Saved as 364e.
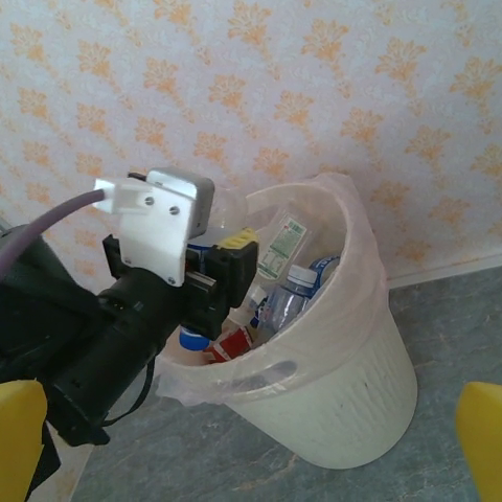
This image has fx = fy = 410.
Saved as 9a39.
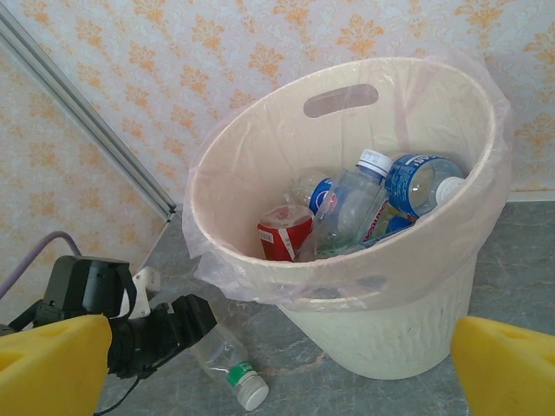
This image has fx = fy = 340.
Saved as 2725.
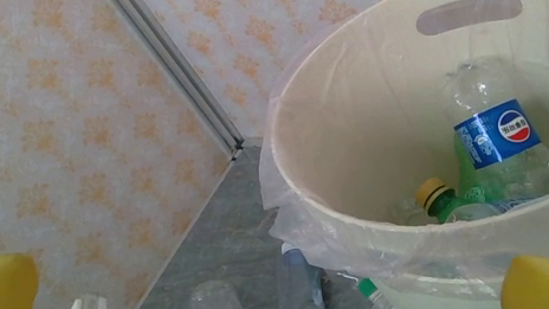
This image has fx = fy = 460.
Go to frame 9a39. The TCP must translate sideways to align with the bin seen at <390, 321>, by 9.0 centimetres right.
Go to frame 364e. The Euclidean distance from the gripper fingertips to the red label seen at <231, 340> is 42.3 centimetres.
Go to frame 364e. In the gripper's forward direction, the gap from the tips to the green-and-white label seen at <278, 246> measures 37.0 centimetres.
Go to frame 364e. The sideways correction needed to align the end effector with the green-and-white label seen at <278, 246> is 3.2 centimetres right.
